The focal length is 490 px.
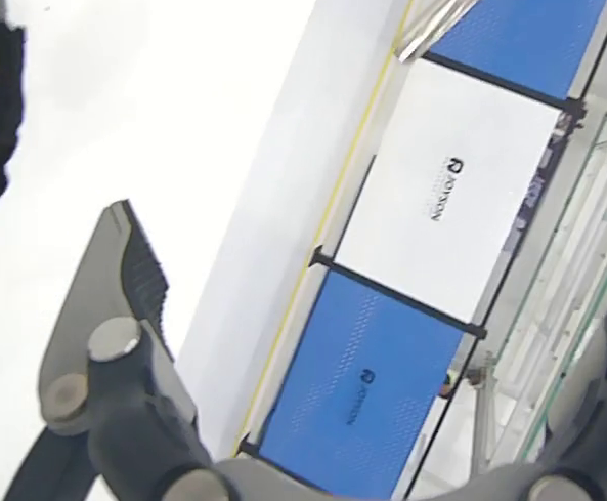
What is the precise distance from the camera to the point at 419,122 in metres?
2.96

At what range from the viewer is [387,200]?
310.1 cm

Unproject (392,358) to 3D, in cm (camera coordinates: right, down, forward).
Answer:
(53.2, 69.3, 320.5)

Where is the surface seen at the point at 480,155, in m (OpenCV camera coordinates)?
(1.028, -0.554, 2.836)

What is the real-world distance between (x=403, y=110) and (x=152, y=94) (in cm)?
284.6

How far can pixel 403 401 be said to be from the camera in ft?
10.53

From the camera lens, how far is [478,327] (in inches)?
116.62

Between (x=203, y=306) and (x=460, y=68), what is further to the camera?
(x=460, y=68)

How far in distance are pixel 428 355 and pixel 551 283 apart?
2.42 meters

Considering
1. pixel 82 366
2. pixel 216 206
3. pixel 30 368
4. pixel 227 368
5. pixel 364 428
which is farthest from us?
pixel 364 428

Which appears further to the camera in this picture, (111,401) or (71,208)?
(71,208)

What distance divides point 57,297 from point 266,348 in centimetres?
284.3

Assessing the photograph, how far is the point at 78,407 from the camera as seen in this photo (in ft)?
0.29

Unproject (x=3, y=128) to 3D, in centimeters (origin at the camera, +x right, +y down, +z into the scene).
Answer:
(-13.0, -5.3, 22.9)

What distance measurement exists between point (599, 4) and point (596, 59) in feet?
1.05

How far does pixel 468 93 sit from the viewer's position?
2.82 m

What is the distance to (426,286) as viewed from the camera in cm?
306.4

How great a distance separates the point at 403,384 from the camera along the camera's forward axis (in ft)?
10.50

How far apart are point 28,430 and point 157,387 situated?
37.8cm

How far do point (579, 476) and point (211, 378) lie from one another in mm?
2589

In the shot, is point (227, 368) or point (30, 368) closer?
point (30, 368)

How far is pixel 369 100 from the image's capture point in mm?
2815

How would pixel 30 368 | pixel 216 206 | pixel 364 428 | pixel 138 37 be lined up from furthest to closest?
pixel 364 428 → pixel 216 206 → pixel 30 368 → pixel 138 37
